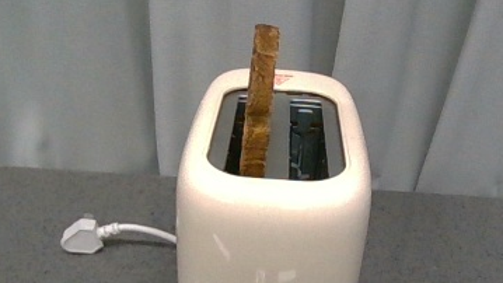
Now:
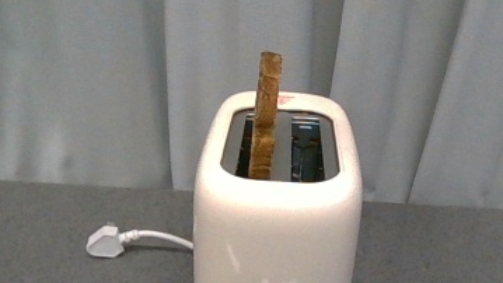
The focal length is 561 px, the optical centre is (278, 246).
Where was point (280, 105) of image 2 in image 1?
[277, 86]
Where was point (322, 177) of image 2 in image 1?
[325, 171]
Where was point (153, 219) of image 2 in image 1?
[136, 209]
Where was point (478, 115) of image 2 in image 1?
[495, 97]
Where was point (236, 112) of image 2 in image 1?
[226, 94]
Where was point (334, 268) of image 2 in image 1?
[337, 277]
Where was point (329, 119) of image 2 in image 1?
[333, 102]
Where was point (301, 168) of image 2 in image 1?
[301, 157]
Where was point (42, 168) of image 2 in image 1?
[16, 151]
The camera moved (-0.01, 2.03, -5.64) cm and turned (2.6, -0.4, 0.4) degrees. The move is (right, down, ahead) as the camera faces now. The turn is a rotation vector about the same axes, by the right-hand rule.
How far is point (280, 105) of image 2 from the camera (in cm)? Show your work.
Same point in image 1: (277, 86)
Lens distortion: small
With the camera's turn undone = (277, 86) rotated by (-2.6, 0.4, -0.4) degrees = (280, 113)
Shift in y = 113 - 105 = 8 px, too small to triangulate
Depth by eye: about 51.9 cm
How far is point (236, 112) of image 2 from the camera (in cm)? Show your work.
Same point in image 1: (226, 94)
Lens distortion: small
With the camera's turn undone = (226, 94) rotated by (-2.6, 0.4, -0.4) degrees = (230, 121)
Shift in y = 121 - 112 = 9 px, too small to triangulate
Depth by eye: about 49.6 cm
